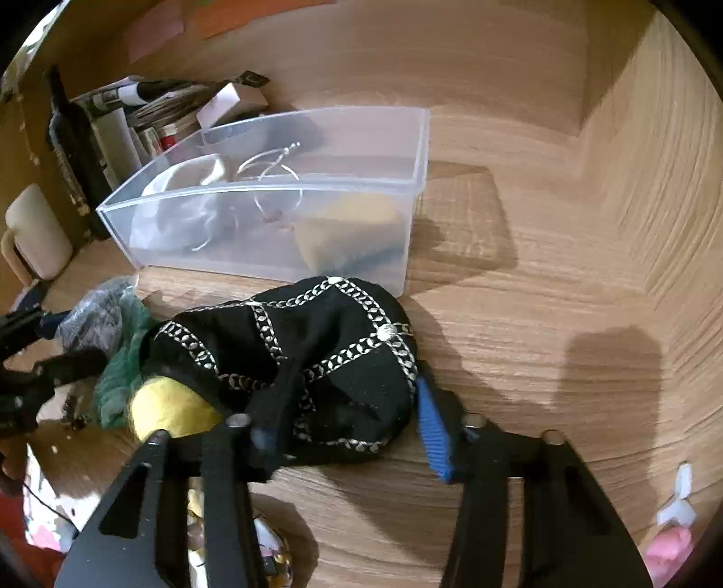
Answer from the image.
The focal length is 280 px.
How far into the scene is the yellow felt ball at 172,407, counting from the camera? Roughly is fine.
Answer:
8 cm
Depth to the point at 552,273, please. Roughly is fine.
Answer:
16 cm
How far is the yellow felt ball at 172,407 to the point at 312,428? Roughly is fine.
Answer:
6 cm
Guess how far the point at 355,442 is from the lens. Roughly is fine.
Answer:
10 cm
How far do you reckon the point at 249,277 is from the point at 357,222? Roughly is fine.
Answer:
10 cm
